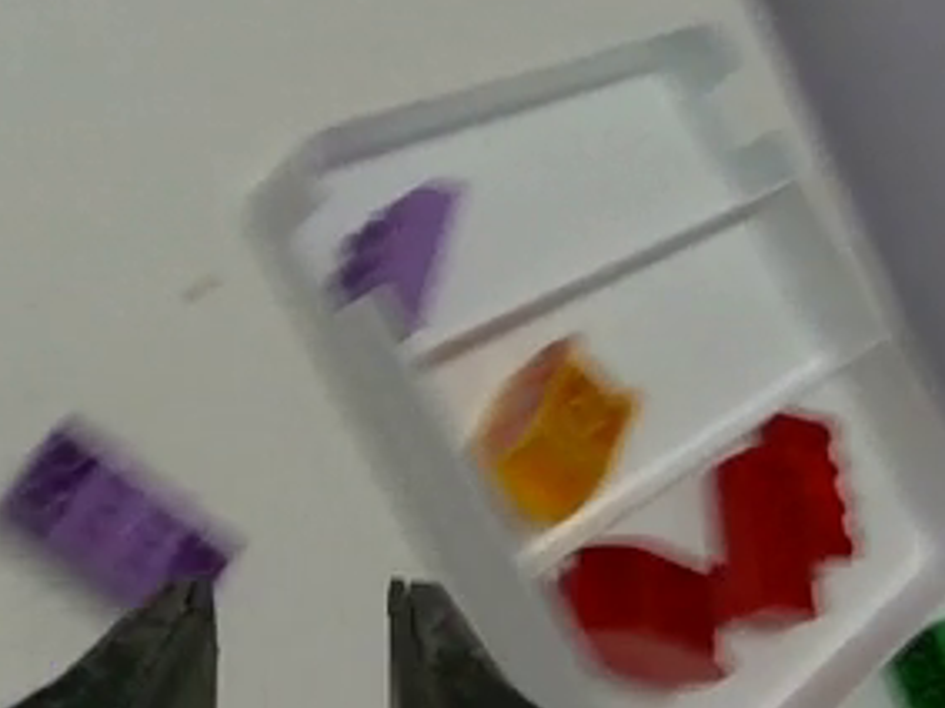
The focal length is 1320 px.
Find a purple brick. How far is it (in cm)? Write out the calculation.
Position in the image: (115, 515)
Opposite edges: (77, 582), (153, 476)
Size in the image = √((153 - 77)² + (582 - 476)²) = 130 px
Actual size ≈ 3.7 cm
Depth = focal length × actual size / size in the image = 1320 × 3.7 / 130 = 37.6 cm
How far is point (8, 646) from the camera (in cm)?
35.3
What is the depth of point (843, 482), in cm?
53.5
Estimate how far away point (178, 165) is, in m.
0.438
